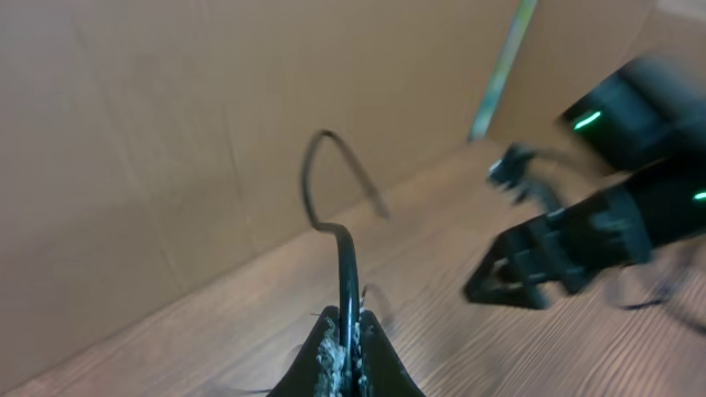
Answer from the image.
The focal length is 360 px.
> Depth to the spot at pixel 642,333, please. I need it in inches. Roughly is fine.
26 inches
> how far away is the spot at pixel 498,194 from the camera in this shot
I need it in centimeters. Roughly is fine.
89 centimeters
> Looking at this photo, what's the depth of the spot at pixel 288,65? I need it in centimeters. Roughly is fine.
52 centimeters
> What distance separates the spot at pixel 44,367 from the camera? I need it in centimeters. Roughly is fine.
55 centimeters
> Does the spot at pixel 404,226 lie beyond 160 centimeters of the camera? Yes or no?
no
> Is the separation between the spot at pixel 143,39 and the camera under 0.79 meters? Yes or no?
yes
